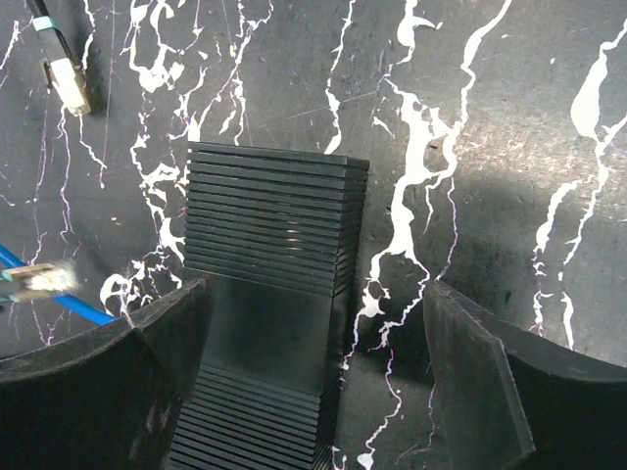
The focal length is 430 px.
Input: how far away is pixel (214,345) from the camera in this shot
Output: approx. 17 cm
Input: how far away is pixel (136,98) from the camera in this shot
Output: approx. 21 cm
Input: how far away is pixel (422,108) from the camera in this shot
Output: approx. 16 cm
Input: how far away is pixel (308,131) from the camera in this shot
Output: approx. 18 cm
